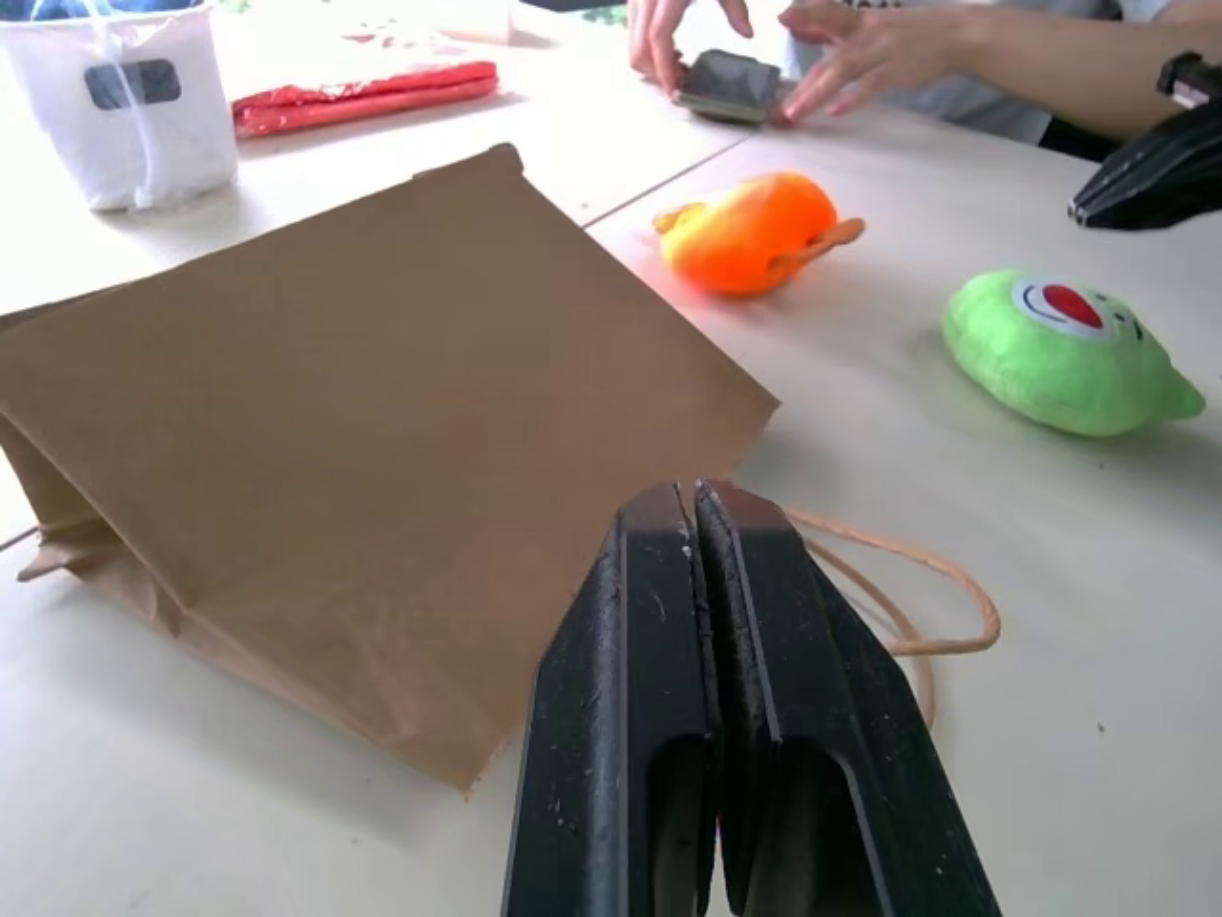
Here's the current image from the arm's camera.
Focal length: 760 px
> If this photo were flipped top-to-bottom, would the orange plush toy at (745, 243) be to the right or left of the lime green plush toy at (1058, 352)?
left
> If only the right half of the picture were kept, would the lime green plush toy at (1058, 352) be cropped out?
no
